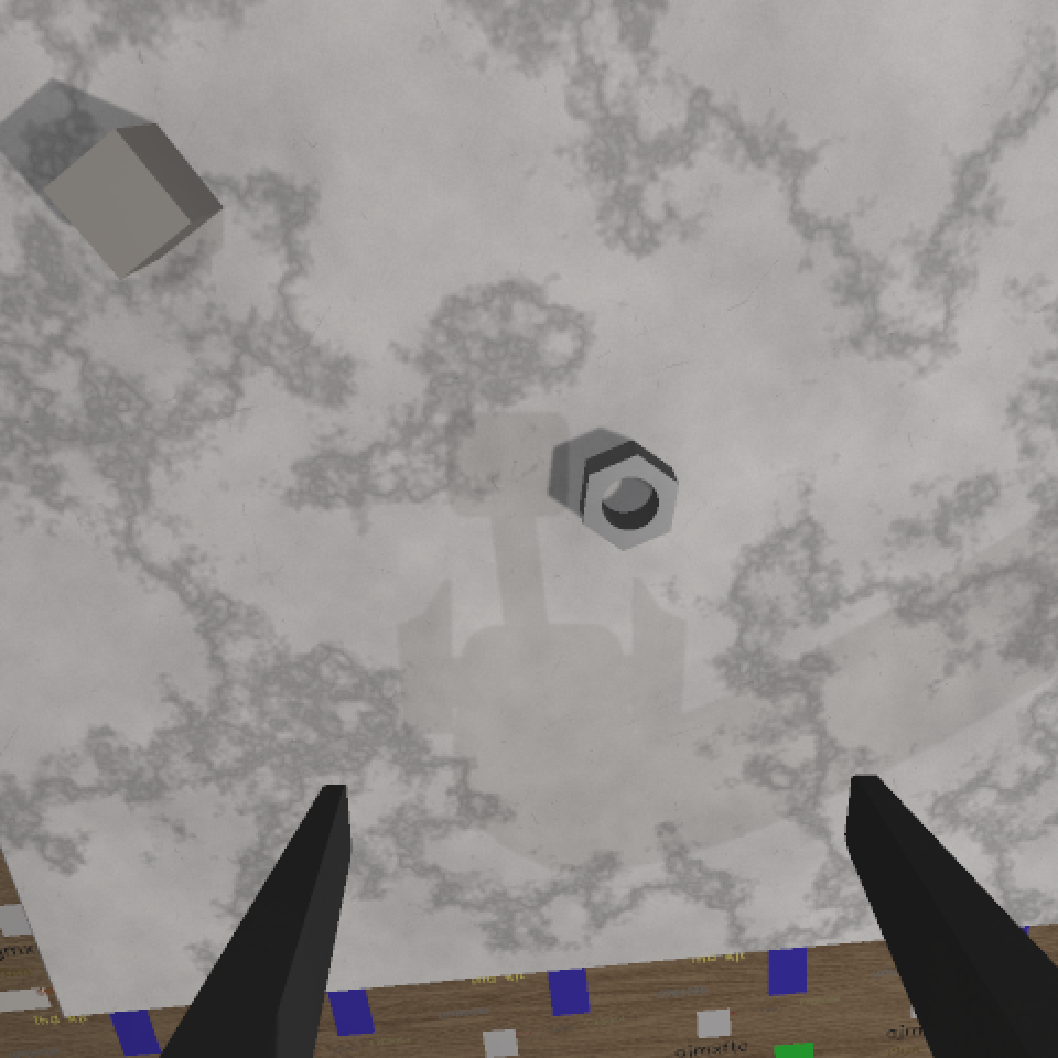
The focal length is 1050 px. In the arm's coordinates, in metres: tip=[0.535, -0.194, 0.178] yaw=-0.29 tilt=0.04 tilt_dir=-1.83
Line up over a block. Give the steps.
Block: pixel (133, 197)
Where the gripper would land: (540, 338)
Gap right in the image ≈ -0.120 m
Gap up in the image ≈ 0.052 m
Image right, in the arm's axes = (cos(yaw), sin(yaw)) = (cos(-0.29), sin(-0.29)) = (0.958, -0.286)
Image up, in the arm's axes = (-sin(yaw), cos(yaw)) = (0.286, 0.958)
Move = gap right * image right + gap up * image up = -0.120 * (0.958, -0.286) + 0.052 * (0.286, 0.958) = (-0.100, 0.084) m
New position = tip + move = (0.535, -0.194) + (-0.100, 0.084) = (0.435, -0.110) m
Distance to move = sqrt((-0.100)^2 + 0.084^2) = 0.131 m
Already lined up (within 0.02 m)? 0.131 >= 0.02, so no
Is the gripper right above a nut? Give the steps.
Nut: pixel (638, 519)
Where the gripper would land: (540, 338)
Gap right in the image ≈ 0.035 m
Gap up in the image ≈ -0.066 m
Image right, in the arm's axes = (cos(yaw), sin(yaw)) = (cos(-0.29), sin(-0.29)) = (0.958, -0.286)
Image up, in the arm's axes = (-sin(yaw), cos(yaw)) = (0.286, 0.958)
Move = gap right * image right + gap up * image up = 0.035 * (0.958, -0.286) + (-0.066) * (0.286, 0.958) = (0.015, -0.073) m
New position = tip + move = (0.535, -0.194) + (0.015, -0.073) = (0.550, -0.267) m
Distance to move = sqrt(0.015^2 + (-0.073)^2) = 0.075 m
Lined up (within 0.02 m)? 0.075 >= 0.02, so no
